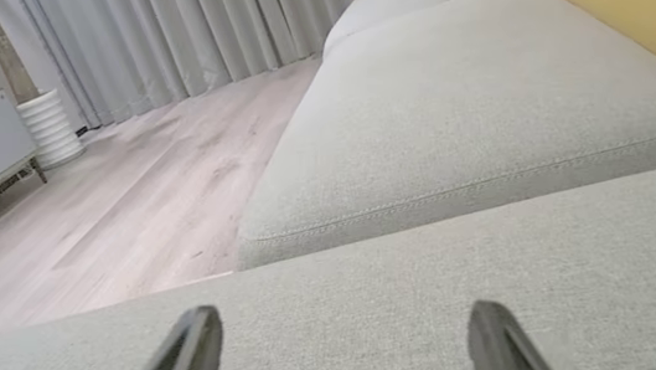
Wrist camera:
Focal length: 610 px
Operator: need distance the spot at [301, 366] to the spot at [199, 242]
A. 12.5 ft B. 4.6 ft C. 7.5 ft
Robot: B.
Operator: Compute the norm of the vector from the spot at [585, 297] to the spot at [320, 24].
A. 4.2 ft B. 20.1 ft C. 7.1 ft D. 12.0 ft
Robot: D.
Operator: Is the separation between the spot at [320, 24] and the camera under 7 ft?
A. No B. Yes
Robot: A.
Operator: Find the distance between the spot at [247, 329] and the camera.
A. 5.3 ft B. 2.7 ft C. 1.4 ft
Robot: C.
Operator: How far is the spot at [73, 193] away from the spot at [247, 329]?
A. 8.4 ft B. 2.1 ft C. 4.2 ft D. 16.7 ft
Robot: A.
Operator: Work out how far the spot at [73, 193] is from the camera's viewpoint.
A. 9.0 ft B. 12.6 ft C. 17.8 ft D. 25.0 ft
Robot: A.
